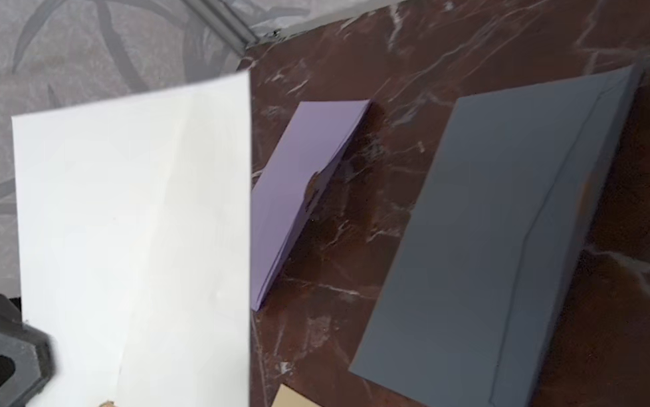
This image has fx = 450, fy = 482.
Compute the depth of the spot at column 206, row 28 in camera coordinates.
[A] 3051 mm
[B] 1498 mm
[C] 6215 mm
[D] 735 mm
-> [D]
Is the envelope seen at column 135, row 277 or the spot at column 480, row 58 the nearer one?
[A] the spot at column 480, row 58
[B] the envelope seen at column 135, row 277
-> [B]
How far from the camera would you say the spot at column 169, row 18 is?
[A] 2218 mm
[B] 1240 mm
[C] 388 mm
[D] 693 mm
-> [D]
depth from camera for the spot at column 281, row 394
[A] 559 mm
[B] 867 mm
[C] 232 mm
[D] 360 mm
-> [D]
From the camera's point of view, is the spot at column 213, row 128 or the spot at column 610, row 12 farther away?
[A] the spot at column 610, row 12
[B] the spot at column 213, row 128
-> [A]
Depth of the spot at column 611, row 225 from the viewer?
[A] 2424 mm
[B] 599 mm
[C] 1205 mm
[D] 298 mm
-> [D]
